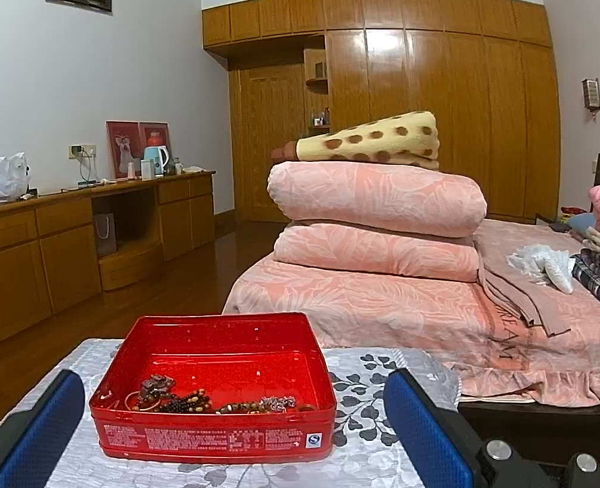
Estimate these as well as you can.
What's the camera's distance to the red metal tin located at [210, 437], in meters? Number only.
0.304
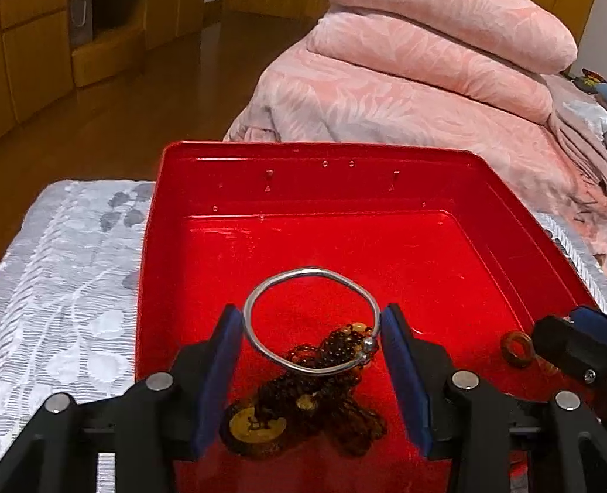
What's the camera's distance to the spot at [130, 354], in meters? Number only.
0.182
